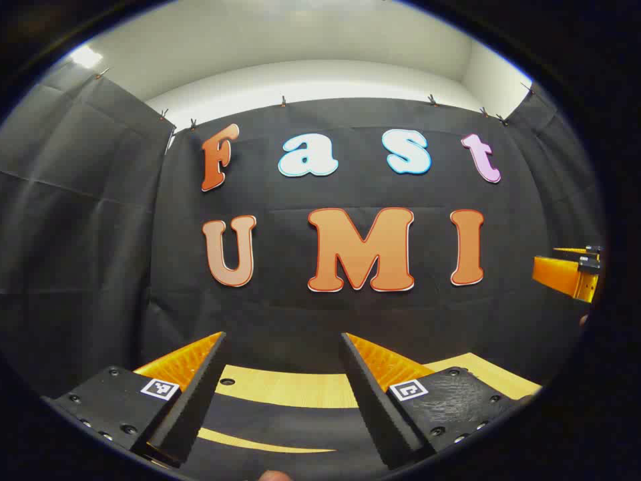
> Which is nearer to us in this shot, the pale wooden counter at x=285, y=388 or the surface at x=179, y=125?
That would be the pale wooden counter at x=285, y=388.
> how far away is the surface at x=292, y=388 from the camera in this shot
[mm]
I'd say 596 millimeters.
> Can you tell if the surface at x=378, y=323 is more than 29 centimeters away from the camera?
Yes
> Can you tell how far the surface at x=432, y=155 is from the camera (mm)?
That's 725 millimeters.
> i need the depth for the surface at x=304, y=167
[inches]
The depth is 30.4 inches.
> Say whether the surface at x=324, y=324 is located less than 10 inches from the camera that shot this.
No
